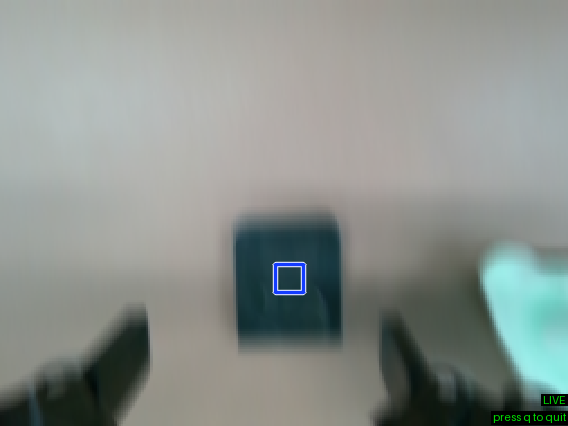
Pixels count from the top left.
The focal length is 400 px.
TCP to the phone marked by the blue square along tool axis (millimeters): 111
